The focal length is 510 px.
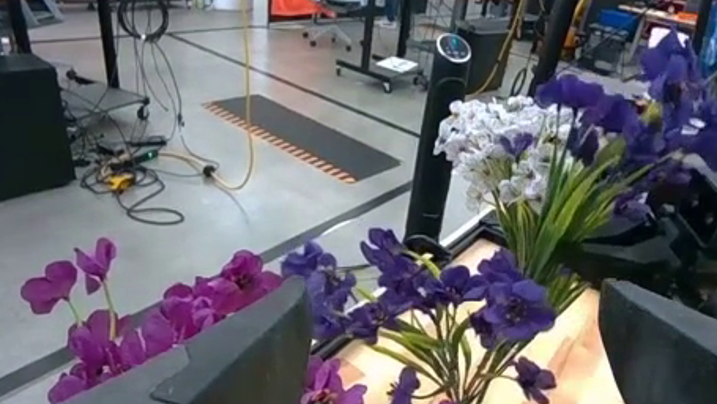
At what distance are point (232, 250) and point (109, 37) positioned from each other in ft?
6.18

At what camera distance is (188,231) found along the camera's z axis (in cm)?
241.0

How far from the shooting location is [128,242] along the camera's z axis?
90.57 inches

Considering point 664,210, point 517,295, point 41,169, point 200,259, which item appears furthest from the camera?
point 41,169

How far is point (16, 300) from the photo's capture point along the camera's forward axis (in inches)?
76.33

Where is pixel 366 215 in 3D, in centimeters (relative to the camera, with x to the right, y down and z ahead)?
(4.8, 6.9, 261.3)

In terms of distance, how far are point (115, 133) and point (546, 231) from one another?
3281mm

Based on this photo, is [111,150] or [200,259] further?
[111,150]

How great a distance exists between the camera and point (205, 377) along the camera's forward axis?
2.60 inches

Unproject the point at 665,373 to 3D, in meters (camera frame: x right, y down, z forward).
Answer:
(0.050, 0.028, 0.077)

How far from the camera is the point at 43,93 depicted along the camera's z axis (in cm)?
239.7

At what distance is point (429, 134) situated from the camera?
5.742 feet

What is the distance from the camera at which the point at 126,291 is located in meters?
2.03

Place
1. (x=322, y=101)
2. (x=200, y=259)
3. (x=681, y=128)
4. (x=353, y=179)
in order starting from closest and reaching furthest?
(x=681, y=128), (x=200, y=259), (x=353, y=179), (x=322, y=101)

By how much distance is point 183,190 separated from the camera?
8.904 ft

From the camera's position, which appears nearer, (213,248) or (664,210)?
(664,210)

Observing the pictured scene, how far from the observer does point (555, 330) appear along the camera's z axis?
704 mm

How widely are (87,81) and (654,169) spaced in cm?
387.1

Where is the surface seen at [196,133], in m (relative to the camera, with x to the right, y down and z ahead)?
(-1.002, -0.428, 3.322)

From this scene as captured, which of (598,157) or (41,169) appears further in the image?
(41,169)

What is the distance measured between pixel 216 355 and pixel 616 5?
5.80 metres

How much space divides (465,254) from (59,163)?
2.36 meters

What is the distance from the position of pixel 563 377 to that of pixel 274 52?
4.87 m
